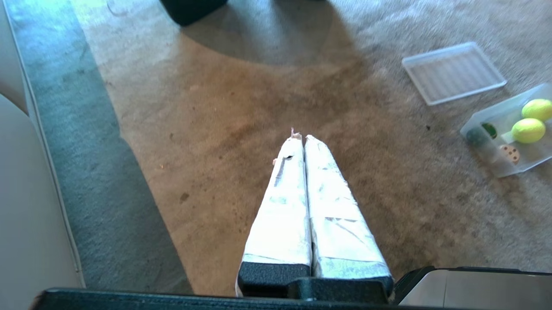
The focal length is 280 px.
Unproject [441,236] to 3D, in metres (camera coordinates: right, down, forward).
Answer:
(0.403, 0.188, 0.672)

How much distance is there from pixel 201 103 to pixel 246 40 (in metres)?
0.282

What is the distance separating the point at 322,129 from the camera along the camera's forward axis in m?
0.789

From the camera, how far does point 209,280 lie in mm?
633

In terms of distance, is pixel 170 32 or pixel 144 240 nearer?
pixel 144 240

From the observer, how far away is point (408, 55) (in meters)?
0.899

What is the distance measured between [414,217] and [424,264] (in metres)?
0.109

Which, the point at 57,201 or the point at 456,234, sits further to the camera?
the point at 456,234

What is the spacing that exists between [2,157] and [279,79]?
0.659 m

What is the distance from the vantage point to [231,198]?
0.711 meters

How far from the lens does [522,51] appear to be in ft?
2.987

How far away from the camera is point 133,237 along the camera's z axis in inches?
26.43

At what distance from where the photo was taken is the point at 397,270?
64.2cm

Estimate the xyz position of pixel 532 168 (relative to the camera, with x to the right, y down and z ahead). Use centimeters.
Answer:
(69.1, 2.6, 74.2)

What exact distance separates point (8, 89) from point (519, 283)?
0.965 metres

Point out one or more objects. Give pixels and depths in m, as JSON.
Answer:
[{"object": "box", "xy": [479, 118], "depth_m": 0.753}]

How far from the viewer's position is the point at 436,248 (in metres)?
0.661

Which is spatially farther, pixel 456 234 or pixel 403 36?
pixel 403 36
